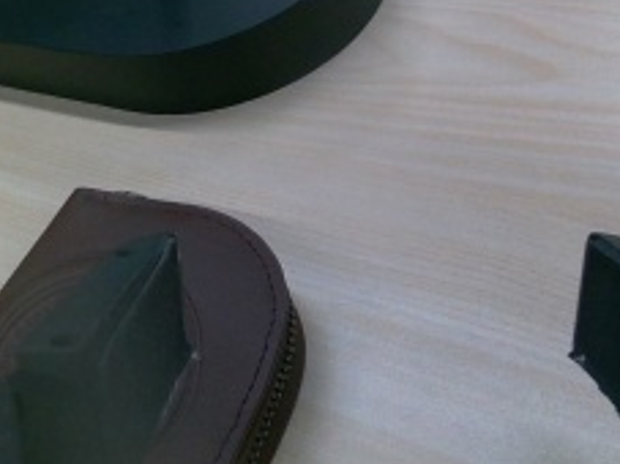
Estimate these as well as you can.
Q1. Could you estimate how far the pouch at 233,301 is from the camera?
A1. About 14.7 cm.

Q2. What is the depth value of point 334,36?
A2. About 22.3 cm.

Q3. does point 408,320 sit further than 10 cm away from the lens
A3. Yes.

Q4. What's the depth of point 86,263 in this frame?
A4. Maybe 16.2 cm.

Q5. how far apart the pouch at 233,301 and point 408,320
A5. It comes to 4.9 cm.

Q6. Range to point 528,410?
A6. Its depth is about 14.2 cm.

